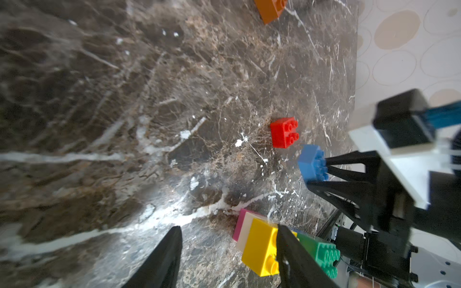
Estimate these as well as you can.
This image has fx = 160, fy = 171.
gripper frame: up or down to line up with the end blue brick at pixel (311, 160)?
Move the gripper down.
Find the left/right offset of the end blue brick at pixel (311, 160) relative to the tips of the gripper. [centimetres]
It's 10.8 cm right.
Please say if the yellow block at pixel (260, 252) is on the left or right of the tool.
From what I can see, right.
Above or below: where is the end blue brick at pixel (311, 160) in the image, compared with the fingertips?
In the image, the end blue brick at pixel (311, 160) is above the fingertips.
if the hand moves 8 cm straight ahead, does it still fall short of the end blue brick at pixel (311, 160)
Yes.
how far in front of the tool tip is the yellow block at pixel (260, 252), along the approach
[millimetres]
Around 10 mm to go.
